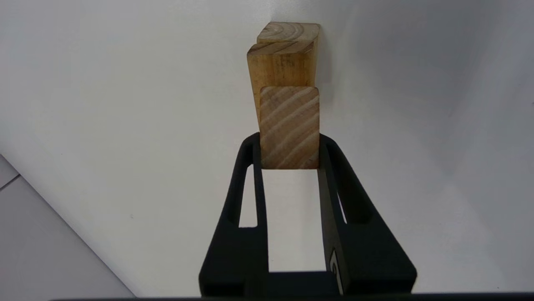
The rectangular block at (289, 125) measures 2 centimetres across.
The camera is separated from the arched block at (280, 62) by 12 centimetres.
